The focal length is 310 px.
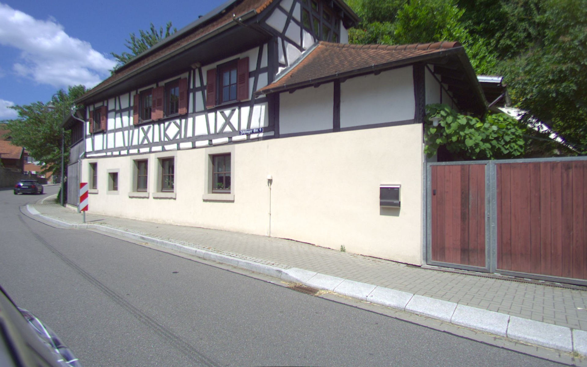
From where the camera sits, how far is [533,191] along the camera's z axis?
16.0 ft

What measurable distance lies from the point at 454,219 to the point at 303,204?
3.17 m

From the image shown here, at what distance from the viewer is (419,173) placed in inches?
226

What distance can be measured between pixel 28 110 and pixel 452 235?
2777cm

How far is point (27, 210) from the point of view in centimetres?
1721

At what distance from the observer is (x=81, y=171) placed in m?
14.7

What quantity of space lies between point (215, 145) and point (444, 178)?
6408mm

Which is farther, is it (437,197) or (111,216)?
(111,216)

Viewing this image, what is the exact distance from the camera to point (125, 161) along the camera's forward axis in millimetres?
12044

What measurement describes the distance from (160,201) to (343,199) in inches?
274

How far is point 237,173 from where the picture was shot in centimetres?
857

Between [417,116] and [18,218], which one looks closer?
[417,116]

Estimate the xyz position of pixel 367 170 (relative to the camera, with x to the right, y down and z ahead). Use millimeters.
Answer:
(1633, -248, 6325)

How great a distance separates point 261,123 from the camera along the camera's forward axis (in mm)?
8304

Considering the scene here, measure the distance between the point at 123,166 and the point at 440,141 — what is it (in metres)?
11.4

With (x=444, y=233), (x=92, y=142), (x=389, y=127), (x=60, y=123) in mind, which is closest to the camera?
(x=444, y=233)

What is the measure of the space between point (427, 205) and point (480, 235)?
0.97 m

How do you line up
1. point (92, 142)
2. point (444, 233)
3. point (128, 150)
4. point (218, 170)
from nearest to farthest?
1. point (444, 233)
2. point (218, 170)
3. point (128, 150)
4. point (92, 142)

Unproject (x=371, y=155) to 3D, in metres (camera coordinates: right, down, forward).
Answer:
(1.70, -0.53, 6.28)

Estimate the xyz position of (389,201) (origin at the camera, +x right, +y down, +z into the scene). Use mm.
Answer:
(1961, 359, 5944)

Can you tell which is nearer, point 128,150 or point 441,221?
point 441,221

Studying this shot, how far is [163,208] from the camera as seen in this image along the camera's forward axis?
10492 mm

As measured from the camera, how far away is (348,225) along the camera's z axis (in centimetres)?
657
